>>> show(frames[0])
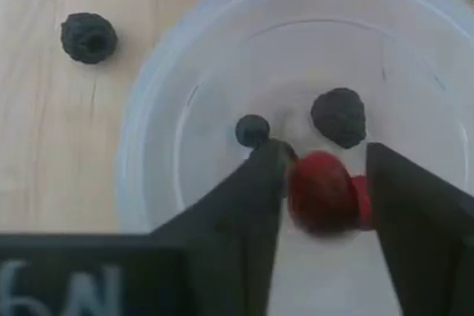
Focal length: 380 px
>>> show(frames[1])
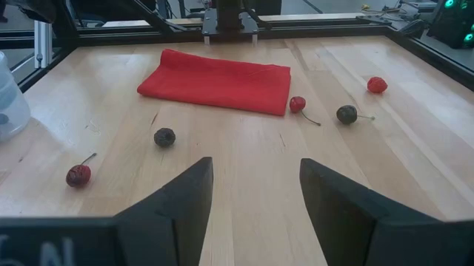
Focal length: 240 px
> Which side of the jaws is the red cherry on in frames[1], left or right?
Left.
